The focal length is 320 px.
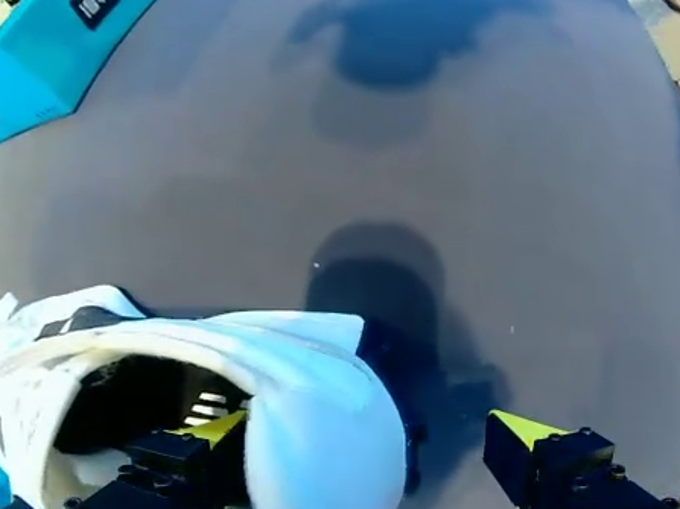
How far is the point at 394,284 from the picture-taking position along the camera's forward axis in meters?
0.159

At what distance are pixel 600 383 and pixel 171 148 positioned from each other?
1.032 feet

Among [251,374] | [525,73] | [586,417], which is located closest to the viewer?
[251,374]

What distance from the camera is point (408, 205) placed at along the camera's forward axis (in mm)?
167

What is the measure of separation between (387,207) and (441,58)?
0.127 m

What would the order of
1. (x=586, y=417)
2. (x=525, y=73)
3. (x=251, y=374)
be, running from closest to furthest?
(x=251, y=374), (x=586, y=417), (x=525, y=73)

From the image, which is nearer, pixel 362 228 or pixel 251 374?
pixel 251 374

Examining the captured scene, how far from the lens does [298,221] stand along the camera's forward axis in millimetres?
169

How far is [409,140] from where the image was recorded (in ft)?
0.578

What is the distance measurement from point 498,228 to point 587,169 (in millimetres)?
93

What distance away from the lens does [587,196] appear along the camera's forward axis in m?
0.162

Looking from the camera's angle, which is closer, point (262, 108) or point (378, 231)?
point (378, 231)

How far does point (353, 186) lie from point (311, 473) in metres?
0.142

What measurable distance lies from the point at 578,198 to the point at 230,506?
23.6 centimetres

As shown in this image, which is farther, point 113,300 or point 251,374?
point 113,300

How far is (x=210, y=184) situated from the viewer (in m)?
0.179

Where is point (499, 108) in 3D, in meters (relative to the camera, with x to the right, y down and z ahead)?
(0.101, -0.101, 0.179)

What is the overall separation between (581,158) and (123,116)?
34.5 cm

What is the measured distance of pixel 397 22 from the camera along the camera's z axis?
20.2cm

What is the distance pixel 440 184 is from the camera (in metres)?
0.169

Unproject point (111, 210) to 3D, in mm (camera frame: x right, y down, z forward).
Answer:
(-160, -36, 183)

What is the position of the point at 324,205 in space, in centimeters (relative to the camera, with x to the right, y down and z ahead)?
(-0.8, -2.6, 17.0)

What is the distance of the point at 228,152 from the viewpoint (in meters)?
0.183
